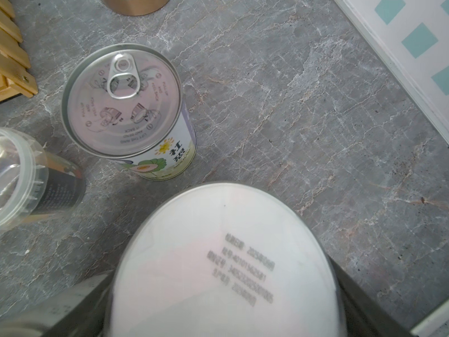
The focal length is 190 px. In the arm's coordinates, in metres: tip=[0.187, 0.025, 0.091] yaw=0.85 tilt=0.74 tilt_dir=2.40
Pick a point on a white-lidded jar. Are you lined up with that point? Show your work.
White-lidded jar: pixel (215, 251)
Spot straight below the gripper: (224, 270)
Error right in the picture ≈ -0.004 m
Error up in the picture ≈ 0.012 m
Picture right, in the arm's axes = (cos(yaw), sin(yaw)) = (cos(0.85), sin(0.85)) = (0.660, 0.751)
Picture up, in the arm's axes = (-sin(yaw), cos(yaw)) = (-0.751, 0.660)
Move = error right * picture right + error up * picture up = -0.004 * (0.660, 0.751) + 0.012 * (-0.751, 0.660) = (-0.012, 0.005) m
Target = tip + move = (0.187, 0.025) + (-0.012, 0.005) = (0.175, 0.030) m
Length of the move = sqrt((-0.012)^2 + 0.005^2) = 0.013 m
Lined up (within 0.02 m)? 0.013 < 0.02, so yes
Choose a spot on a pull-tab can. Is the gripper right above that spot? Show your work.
Pull-tab can: pixel (121, 102)
Spot straight below the gripper: (224, 270)
Error right in the picture ≈ -0.068 m
Error up in the picture ≈ 0.091 m
Picture right, in the arm's axes = (cos(yaw), sin(yaw)) = (cos(0.85), sin(0.85)) = (0.660, 0.751)
Picture up, in the arm's axes = (-sin(yaw), cos(yaw)) = (-0.751, 0.660)
Move = error right * picture right + error up * picture up = -0.068 * (0.660, 0.751) + 0.091 * (-0.751, 0.660) = (-0.113, 0.009) m
Target = tip + move = (0.187, 0.025) + (-0.113, 0.009) = (0.074, 0.034) m
Length of the move = sqrt((-0.113)^2 + 0.009^2) = 0.113 m
Lined up (within 0.02 m)? 0.113 >= 0.02, so no
